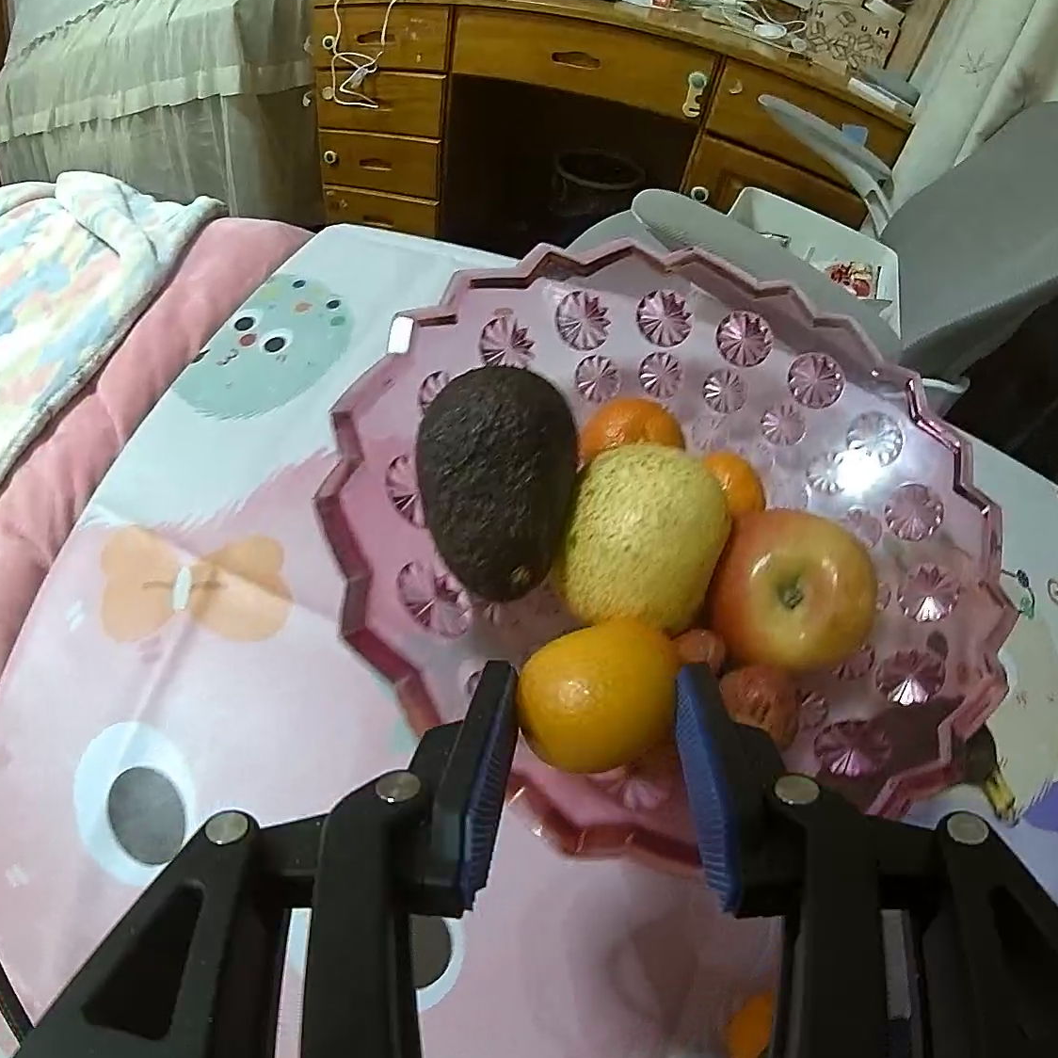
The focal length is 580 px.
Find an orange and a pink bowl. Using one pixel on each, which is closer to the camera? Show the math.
Orange: pixel (596, 697), depth ≈ 11.0 cm
Pink bowl: pixel (957, 498), depth ≈ 23.4 cm
Comparison: 11.0 < 23.4
Closer: orange
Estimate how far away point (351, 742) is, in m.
0.20
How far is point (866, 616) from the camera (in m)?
0.19
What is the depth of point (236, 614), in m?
0.21
